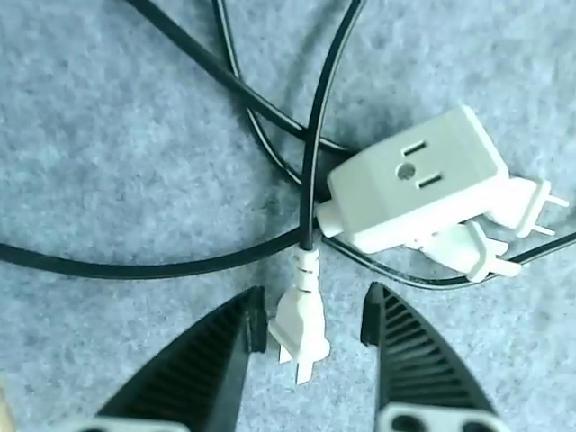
From the viewpoint of this photo, the spot at 399,143 is 129 mm away.
From where the picture was taken, the loose plug @ 297,334 is about 145 mm away.
The photo places the spot at 335,126 at a depth of 139 mm.
The camera is separated from the spot at 549,61 by 151 mm.
The straight-line distance between the loose plug @ 297,334 and the spot at 199,299 is 38 mm.
